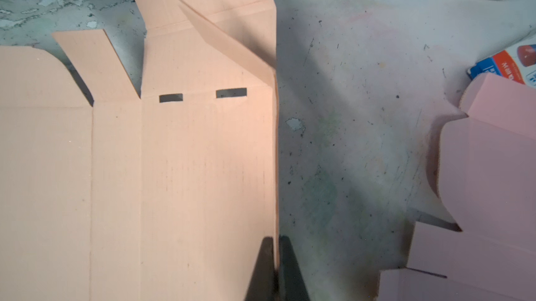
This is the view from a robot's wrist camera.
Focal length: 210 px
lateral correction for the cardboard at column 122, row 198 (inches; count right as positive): -4
